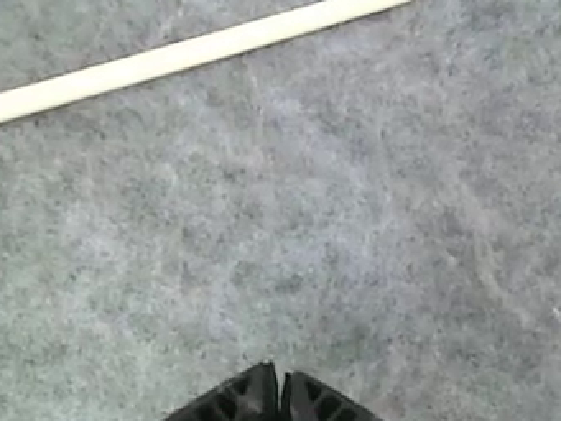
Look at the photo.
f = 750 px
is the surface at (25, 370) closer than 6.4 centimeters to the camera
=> No
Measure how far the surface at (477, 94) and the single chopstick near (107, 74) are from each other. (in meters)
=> About 0.085 meters
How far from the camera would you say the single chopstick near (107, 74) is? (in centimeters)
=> About 16.6 centimeters
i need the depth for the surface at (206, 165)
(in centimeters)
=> About 16.6 centimeters
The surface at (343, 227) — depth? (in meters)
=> About 0.167 meters
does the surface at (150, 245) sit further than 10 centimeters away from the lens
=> Yes
